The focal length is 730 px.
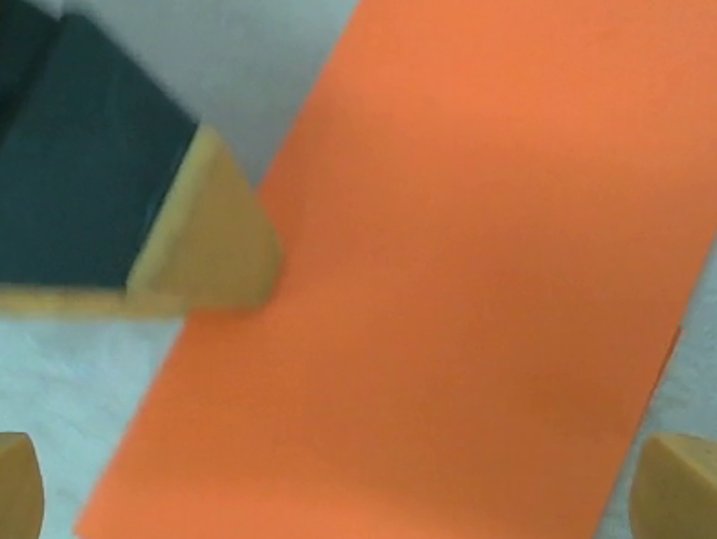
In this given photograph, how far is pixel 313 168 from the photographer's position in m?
0.205

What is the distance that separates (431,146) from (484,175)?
0.68 inches

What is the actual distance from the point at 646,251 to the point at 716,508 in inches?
3.92

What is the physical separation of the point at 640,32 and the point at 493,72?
0.123 ft

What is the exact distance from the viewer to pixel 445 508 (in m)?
0.173

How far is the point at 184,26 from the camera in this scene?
0.235m

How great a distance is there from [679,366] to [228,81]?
0.491 feet

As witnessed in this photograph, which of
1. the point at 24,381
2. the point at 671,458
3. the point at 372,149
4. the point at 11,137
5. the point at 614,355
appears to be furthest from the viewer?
the point at 24,381

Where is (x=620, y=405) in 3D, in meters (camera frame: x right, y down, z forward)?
(0.058, 0.030, 0.164)

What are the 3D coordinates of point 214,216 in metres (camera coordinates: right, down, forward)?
(-0.029, -0.011, 0.145)

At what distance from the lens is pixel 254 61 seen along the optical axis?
0.726 ft

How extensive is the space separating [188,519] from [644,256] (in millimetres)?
132

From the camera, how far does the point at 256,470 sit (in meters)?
0.191

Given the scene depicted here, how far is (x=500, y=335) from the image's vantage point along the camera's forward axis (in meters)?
0.177

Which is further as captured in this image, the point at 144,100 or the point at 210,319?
the point at 210,319

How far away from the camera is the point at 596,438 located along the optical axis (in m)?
0.165

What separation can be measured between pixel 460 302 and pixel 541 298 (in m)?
0.019

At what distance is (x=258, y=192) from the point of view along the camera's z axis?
0.210 metres

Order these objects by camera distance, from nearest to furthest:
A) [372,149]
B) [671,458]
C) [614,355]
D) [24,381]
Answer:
[671,458] → [614,355] → [372,149] → [24,381]

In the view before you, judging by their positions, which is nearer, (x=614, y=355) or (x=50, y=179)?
(x=50, y=179)

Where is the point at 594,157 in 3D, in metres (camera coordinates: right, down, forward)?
(0.058, -0.028, 0.178)

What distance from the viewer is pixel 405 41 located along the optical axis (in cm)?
20.4

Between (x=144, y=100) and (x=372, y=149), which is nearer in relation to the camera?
(x=144, y=100)
